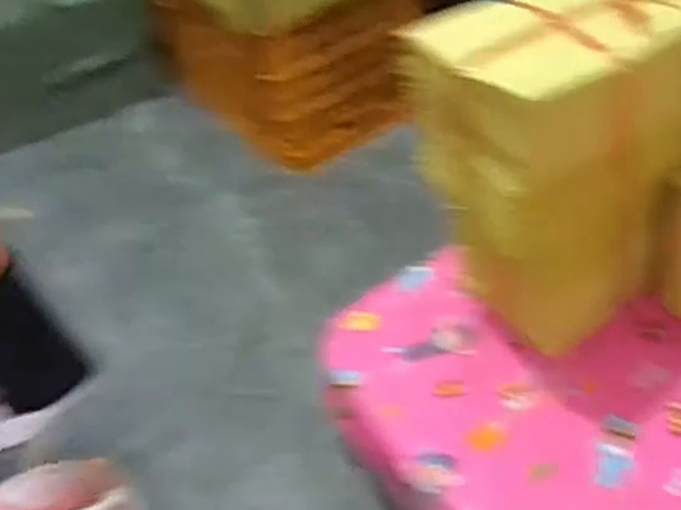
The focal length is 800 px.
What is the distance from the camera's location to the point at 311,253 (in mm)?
1878

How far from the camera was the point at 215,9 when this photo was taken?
195.3 centimetres

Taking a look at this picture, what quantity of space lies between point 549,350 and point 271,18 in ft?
4.69

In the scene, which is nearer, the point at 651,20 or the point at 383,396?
the point at 651,20

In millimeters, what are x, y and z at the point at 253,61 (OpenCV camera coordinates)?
(-186, -449, 1956)

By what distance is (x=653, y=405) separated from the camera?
22.73 inches

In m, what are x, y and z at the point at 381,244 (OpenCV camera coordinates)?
(0.098, -0.022, 1.812)

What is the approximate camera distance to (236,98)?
204.2 cm

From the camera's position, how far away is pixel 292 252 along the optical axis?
189.4 centimetres

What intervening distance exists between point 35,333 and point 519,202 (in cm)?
125.8

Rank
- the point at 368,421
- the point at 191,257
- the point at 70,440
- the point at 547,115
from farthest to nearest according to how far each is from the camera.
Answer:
the point at 191,257 > the point at 70,440 > the point at 368,421 > the point at 547,115

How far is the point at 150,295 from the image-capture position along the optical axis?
191.8 centimetres

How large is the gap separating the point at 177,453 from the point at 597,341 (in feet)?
4.03

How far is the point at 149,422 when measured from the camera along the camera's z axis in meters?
1.74

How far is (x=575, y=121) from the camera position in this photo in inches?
19.18

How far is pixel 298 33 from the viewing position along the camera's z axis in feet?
6.17

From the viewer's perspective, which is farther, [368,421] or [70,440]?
[70,440]

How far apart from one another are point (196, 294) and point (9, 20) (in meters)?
0.92

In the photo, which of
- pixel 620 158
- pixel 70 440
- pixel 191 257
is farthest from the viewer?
pixel 191 257

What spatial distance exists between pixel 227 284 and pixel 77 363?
1.179ft

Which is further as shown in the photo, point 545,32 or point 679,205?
point 679,205

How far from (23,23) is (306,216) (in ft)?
3.06

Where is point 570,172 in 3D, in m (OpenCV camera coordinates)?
(0.154, -0.056, 0.518)
